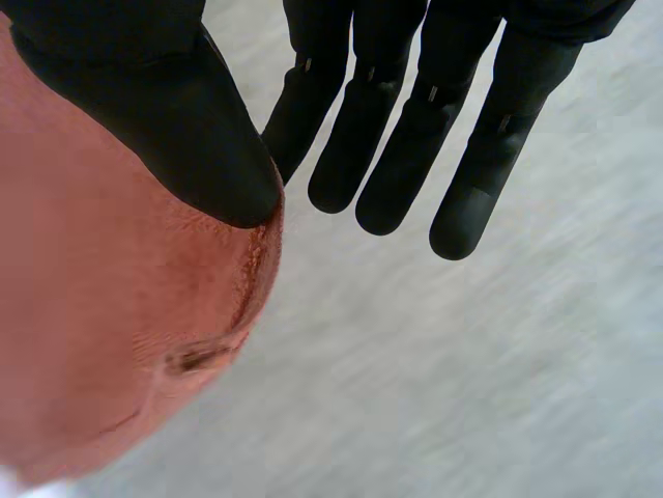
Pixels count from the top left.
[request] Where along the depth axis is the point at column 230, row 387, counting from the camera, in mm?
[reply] I'd estimate 506 millimetres.
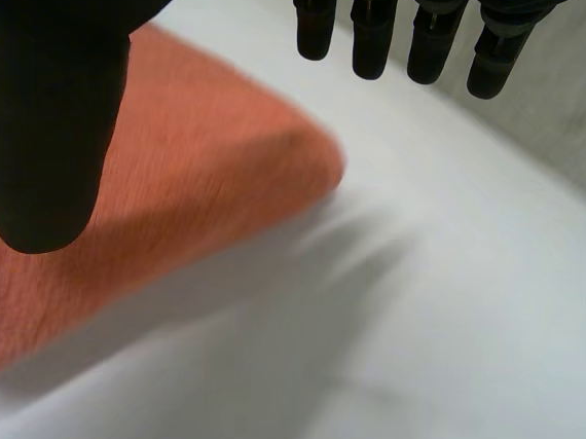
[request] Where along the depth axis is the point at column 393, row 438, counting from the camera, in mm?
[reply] I'd estimate 179 millimetres.
